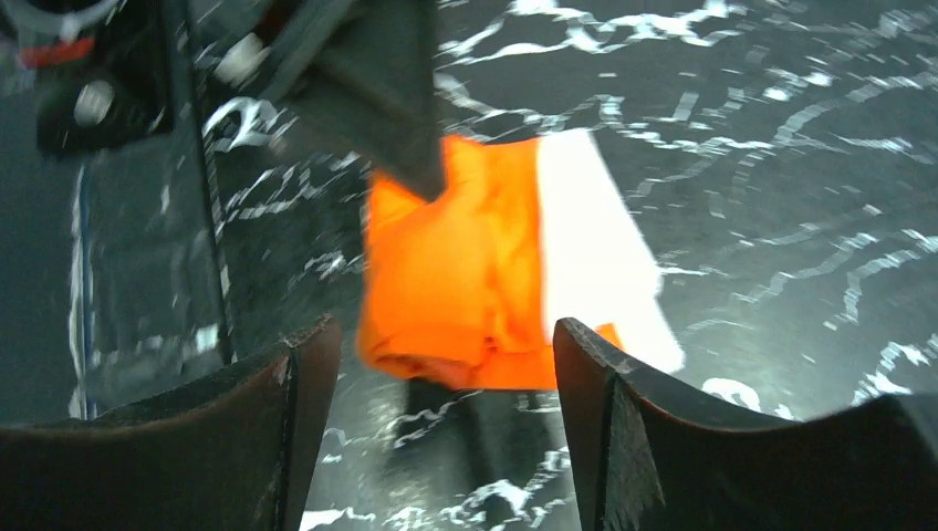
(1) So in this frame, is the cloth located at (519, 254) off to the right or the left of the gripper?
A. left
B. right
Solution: B
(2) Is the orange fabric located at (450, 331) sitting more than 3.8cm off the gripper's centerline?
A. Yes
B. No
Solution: B
